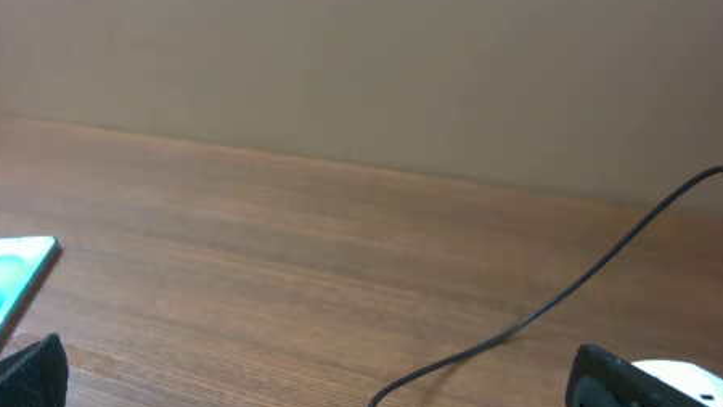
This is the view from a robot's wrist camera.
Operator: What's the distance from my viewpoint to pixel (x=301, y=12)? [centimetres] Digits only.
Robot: 57.9
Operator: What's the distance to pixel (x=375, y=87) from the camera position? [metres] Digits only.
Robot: 0.603
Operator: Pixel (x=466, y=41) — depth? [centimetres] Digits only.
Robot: 55.9
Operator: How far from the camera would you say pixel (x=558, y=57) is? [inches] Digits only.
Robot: 21.6
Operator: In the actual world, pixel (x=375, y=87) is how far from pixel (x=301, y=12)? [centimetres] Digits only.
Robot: 12.0
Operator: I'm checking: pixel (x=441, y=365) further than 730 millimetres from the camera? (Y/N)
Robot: N.
